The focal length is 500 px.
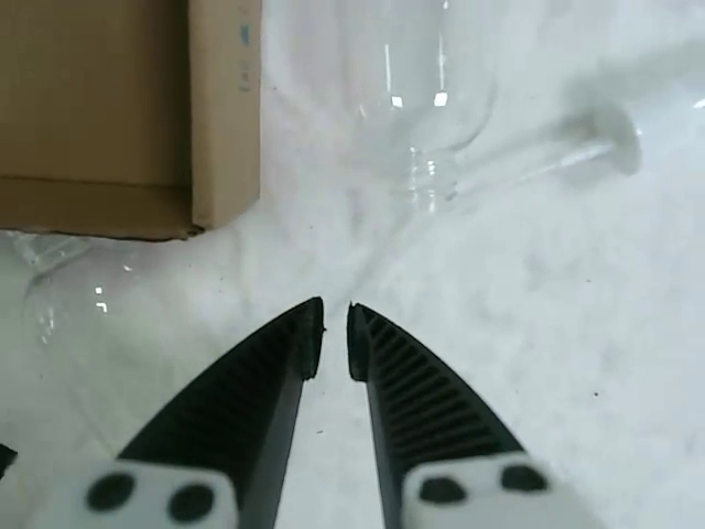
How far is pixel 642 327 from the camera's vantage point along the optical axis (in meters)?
0.17

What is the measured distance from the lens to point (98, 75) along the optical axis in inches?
6.14

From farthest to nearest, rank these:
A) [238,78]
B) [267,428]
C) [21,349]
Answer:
1. [21,349]
2. [238,78]
3. [267,428]

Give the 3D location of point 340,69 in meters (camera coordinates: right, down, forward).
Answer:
(-0.006, -0.061, 0.155)

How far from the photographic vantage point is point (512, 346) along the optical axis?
174mm

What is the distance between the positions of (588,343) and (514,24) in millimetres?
107

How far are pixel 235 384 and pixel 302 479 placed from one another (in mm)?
105

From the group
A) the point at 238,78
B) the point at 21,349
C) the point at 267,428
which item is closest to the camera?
the point at 267,428

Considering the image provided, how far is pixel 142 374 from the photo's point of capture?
0.18 metres

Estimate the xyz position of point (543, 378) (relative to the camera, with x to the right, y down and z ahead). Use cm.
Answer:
(6.5, 4.0, 17.7)

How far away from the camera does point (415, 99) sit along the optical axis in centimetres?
15.7

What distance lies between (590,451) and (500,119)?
4.89 inches

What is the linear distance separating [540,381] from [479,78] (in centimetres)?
10.5

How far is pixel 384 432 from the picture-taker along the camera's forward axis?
9.4 centimetres

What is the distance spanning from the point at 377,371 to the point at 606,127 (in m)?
0.11

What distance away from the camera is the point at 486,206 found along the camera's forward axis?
0.531 ft

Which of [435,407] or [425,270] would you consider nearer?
[435,407]

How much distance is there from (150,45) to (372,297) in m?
0.11

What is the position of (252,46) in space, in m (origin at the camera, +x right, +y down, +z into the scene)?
(-0.031, -0.062, 0.142)

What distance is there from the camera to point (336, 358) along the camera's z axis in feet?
0.59

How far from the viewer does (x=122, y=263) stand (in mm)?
173

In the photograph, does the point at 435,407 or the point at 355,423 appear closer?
the point at 435,407

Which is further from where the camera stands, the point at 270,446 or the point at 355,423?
the point at 355,423
